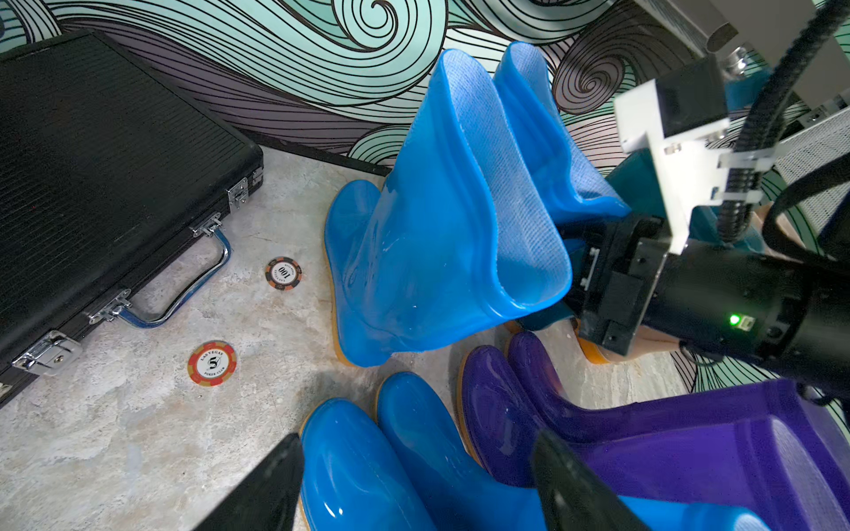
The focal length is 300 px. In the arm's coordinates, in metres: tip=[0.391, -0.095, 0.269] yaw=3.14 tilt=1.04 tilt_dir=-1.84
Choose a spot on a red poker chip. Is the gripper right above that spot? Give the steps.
Red poker chip: at (210, 366)
Going straight down, the gripper lands at: (319, 447)
Error right in the image ≈ -0.107 m
Error up in the image ≈ 0.066 m
Image right, in the arm's axes = (cos(yaw), sin(yaw)) = (cos(3.14), sin(3.14)) = (-1.000, 0.002)
Image up, in the arm's axes = (-sin(yaw), cos(yaw)) = (-0.002, -1.000)
Move = error right × image right + error up × image up = -0.107 × (-1.000, 0.002) + 0.066 × (-0.002, -1.000) = (0.107, -0.066) m
New position = tip + move = (0.391, -0.095) + (0.107, -0.066) = (0.498, -0.161) m
Length of the move = √(0.107² + (-0.066)²) = 0.126 m
Lined up (within 0.02 m)? 0.126 ≥ 0.02, so no
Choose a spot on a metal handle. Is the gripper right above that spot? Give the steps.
Metal handle: at (214, 231)
Going straight down, the gripper lands at: (319, 447)
Error right in the image ≈ -0.137 m
Error up in the image ≈ 0.190 m
Image right, in the arm's axes = (cos(yaw), sin(yaw)) = (cos(3.14), sin(3.14)) = (-1.000, 0.002)
Image up, in the arm's axes = (-sin(yaw), cos(yaw)) = (-0.002, -1.000)
Move = error right × image right + error up × image up = -0.137 × (-1.000, 0.002) + 0.190 × (-0.002, -1.000) = (0.137, -0.190) m
New position = tip + move = (0.391, -0.095) + (0.137, -0.190) = (0.528, -0.285) m
Length of the move = √(0.137² + (-0.190)²) = 0.234 m
Lined up (within 0.02 m)? 0.234 ≥ 0.02, so no
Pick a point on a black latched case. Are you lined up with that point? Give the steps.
Black latched case: at (122, 164)
Going straight down, the gripper lands at: (319, 447)
Error right in the image ≈ -0.213 m
Error up in the image ≈ 0.213 m
Image right, in the arm's axes = (cos(yaw), sin(yaw)) = (cos(3.14), sin(3.14)) = (-1.000, 0.002)
Image up, in the arm's axes = (-sin(yaw), cos(yaw)) = (-0.002, -1.000)
Move = error right × image right + error up × image up = -0.213 × (-1.000, 0.002) + 0.213 × (-0.002, -1.000) = (0.213, -0.213) m
New position = tip + move = (0.391, -0.095) + (0.213, -0.213) = (0.604, -0.308) m
Length of the move = √(0.213² + (-0.213)²) = 0.301 m
Lined up (within 0.02 m)? 0.301 ≥ 0.02, so no
